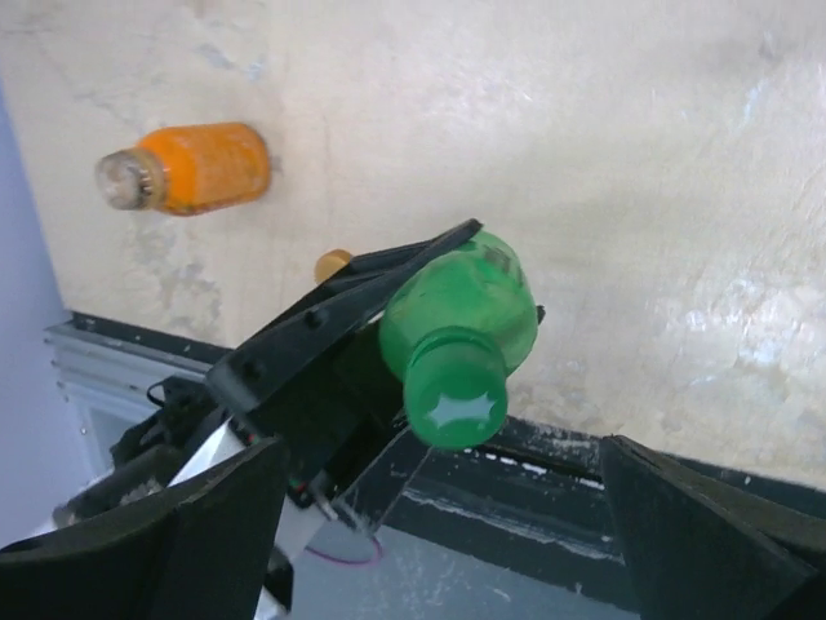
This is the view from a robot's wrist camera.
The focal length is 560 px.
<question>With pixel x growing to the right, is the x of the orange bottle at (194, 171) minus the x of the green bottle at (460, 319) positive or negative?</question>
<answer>negative</answer>
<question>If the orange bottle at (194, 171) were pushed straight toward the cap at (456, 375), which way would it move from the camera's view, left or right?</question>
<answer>right</answer>
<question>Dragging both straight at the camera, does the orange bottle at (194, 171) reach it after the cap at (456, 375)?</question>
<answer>yes</answer>
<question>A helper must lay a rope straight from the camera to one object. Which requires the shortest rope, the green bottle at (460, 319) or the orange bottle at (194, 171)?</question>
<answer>the green bottle</answer>
